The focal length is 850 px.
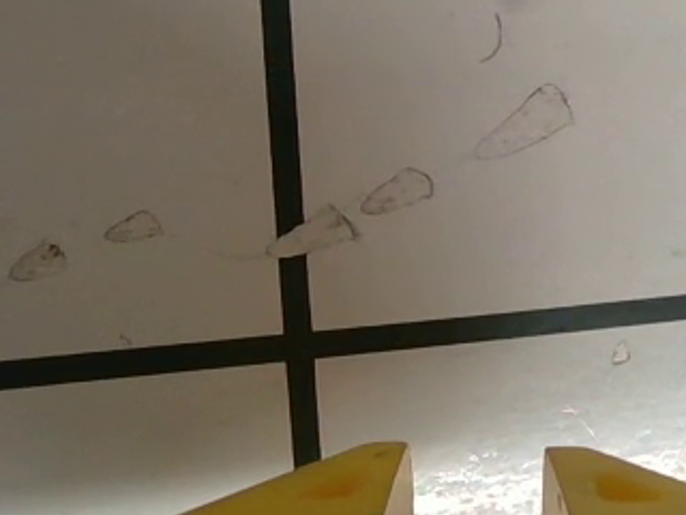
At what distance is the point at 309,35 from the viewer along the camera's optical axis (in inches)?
4.56

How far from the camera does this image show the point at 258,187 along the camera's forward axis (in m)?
0.119

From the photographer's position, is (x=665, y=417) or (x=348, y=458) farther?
(x=665, y=417)

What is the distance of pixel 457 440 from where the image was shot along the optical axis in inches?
5.04

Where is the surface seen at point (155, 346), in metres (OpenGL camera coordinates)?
(-0.025, -0.012, -0.123)

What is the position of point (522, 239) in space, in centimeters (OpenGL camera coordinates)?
(2.6, 0.3, -12.3)

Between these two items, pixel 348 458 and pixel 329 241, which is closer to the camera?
pixel 348 458

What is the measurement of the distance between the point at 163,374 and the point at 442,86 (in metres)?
0.056

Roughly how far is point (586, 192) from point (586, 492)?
0.056 meters

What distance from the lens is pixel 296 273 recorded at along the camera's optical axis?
122 mm

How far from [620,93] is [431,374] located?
50mm

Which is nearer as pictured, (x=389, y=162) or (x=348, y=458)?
(x=348, y=458)

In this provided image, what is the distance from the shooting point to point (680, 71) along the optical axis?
0.119m

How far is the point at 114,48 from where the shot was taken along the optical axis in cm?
11.5

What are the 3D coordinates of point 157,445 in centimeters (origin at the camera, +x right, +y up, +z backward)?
(-2.5, -2.6, -12.6)

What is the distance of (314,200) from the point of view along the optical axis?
0.120 metres

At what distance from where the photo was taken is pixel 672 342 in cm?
12.7

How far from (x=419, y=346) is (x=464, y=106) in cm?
3.5

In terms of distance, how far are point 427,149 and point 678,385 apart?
0.178ft

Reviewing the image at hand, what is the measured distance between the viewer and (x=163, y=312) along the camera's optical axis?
0.122 meters

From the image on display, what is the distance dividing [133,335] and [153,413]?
1.1 cm
